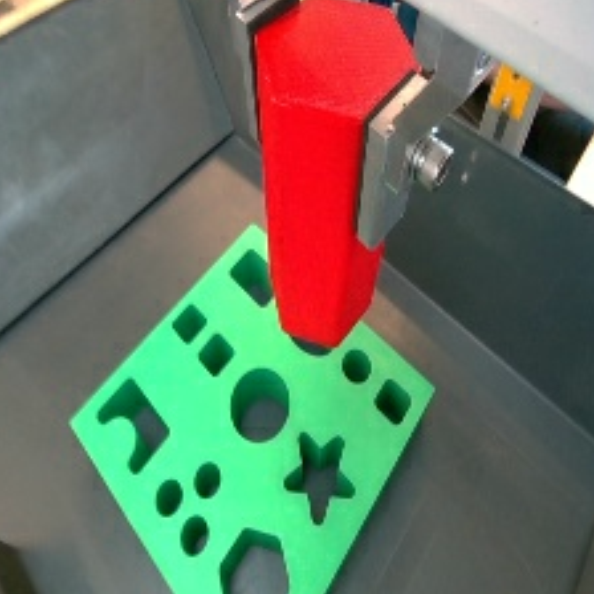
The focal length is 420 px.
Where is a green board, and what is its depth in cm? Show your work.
Pixel: (213, 438)
Endpoints: (141, 342), (354, 533)
Apparent size = sqrt((354 - 141)**2 + (533 - 342)**2) = 286 px
True size ~ 23.3 cm
Depth = focal length * true size / apparent size = 420 * 23.3 / 286 = 34.2 cm
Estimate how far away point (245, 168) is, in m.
0.58
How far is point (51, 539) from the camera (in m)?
0.36
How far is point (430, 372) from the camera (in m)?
0.43
